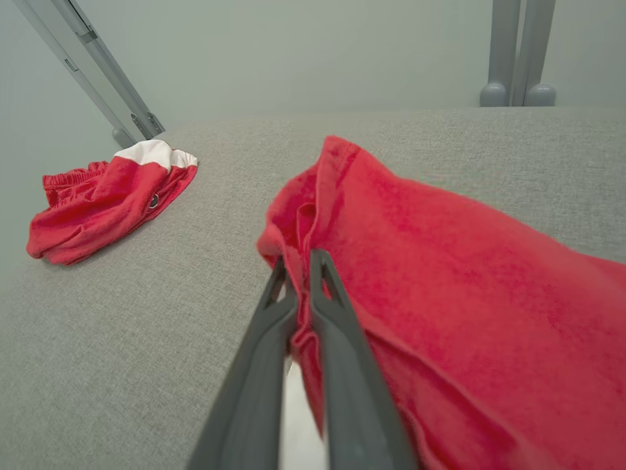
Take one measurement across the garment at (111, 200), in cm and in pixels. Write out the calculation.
Physical span ≈ 18.0 cm
Opposite edges: (30, 230), (195, 170)
Span in the image = √((195 − 30)² + (230 − 170)²) = 176 px
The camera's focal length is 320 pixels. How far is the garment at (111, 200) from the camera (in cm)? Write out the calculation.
Distance = focal length × physical span ÷ span in the image = 320 × 18.0 ÷ 176 = 32.7 cm
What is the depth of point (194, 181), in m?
0.37
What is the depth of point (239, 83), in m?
0.80
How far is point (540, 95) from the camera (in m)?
0.50
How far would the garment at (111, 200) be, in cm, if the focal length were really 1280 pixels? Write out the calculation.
Distance = focal length × physical span ÷ span in the image = 1280 × 18.0 ÷ 176 = 130.9 cm
